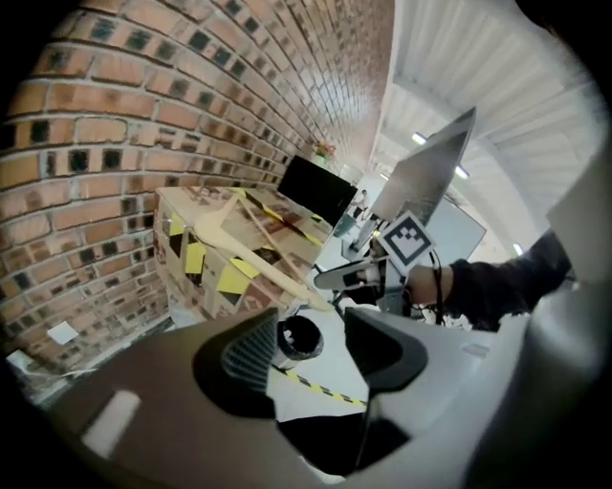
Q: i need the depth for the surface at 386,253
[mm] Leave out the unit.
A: 174
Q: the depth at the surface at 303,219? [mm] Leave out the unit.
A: 618
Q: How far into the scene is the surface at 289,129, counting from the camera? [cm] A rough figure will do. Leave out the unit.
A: 57
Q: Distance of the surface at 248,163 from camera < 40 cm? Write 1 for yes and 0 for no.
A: 0
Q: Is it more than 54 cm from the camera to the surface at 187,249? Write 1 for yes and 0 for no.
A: 0
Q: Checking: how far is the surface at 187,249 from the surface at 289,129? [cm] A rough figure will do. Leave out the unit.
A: 66
